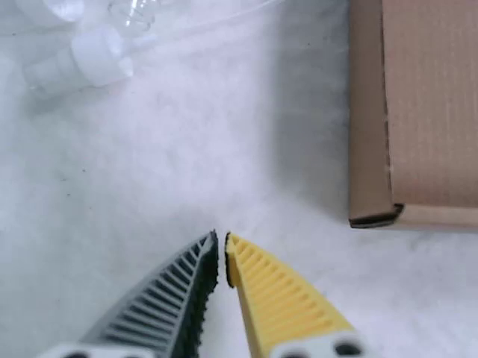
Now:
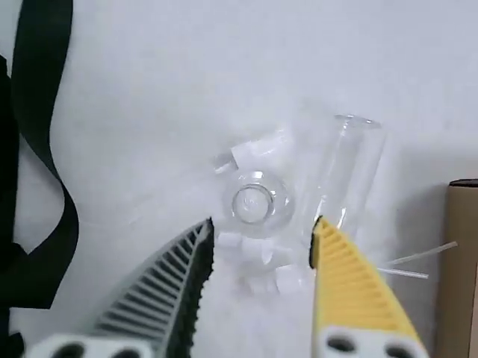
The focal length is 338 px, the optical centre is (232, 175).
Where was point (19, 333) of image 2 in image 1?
out of view
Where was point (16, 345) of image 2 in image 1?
out of view
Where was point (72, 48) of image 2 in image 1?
out of view
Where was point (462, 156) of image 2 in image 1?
out of view
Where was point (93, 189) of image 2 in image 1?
out of view
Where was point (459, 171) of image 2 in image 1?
out of view
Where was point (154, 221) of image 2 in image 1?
out of view
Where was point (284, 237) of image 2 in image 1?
out of view
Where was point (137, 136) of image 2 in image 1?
out of view
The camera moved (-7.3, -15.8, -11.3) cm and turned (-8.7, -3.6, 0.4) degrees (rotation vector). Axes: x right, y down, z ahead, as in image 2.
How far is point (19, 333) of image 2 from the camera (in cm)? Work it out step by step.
Same point in image 1: out of view, so can't triangulate
Depth by eye ~ 28.1 cm
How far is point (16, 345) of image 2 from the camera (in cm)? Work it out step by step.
Same point in image 1: out of view, so can't triangulate
Depth by eye ~ 27.8 cm
